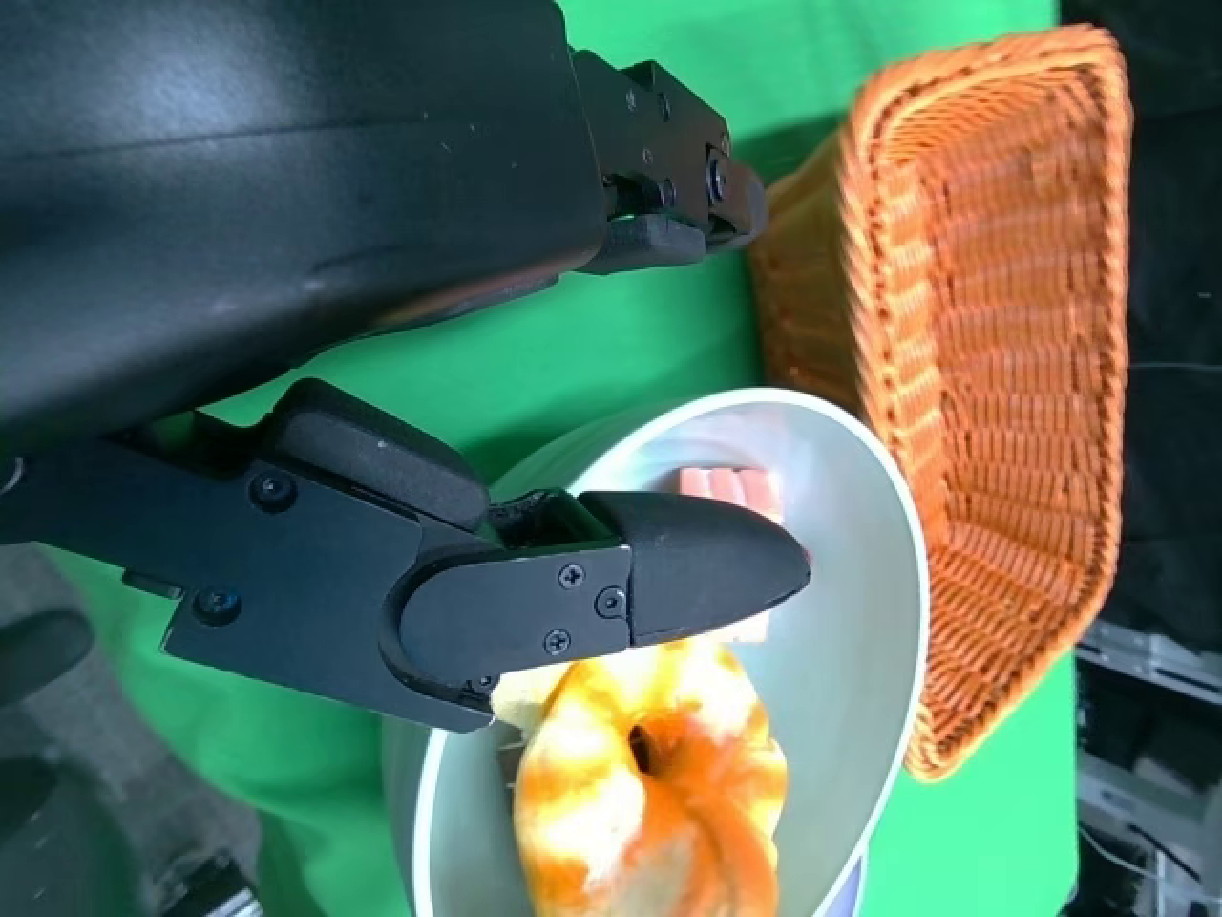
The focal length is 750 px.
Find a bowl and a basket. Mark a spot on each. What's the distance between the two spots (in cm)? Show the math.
Bowl: at (869, 575), depth ~ 26.7 cm
Basket: at (993, 344), depth ~ 38.2 cm
Difference across the image ~ 14.3 cm
Depth difference = 38.2 - 26.7 = 11.5 cm
Distance = sqrt(difference across the image**2 + depth difference**2) = sqrt(14.3**2 + 11.5**2) = 18.4 cm
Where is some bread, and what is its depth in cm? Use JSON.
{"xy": [650, 812], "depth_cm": 21.4}
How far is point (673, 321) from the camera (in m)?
0.299
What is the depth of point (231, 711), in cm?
22.5
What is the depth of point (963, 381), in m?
0.393
